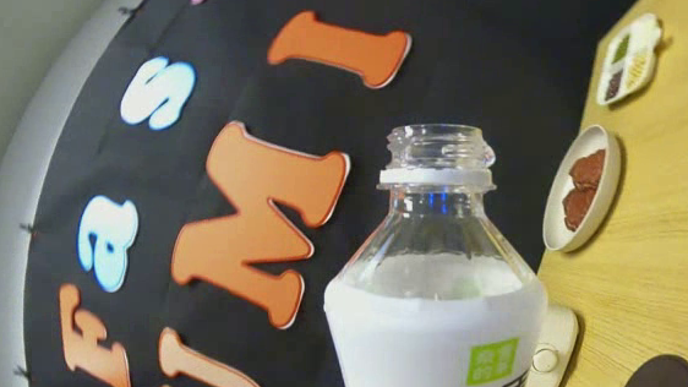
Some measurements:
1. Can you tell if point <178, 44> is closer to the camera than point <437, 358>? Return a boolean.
False
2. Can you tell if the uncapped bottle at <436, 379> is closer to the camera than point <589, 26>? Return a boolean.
True
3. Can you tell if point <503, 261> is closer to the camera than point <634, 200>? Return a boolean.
True
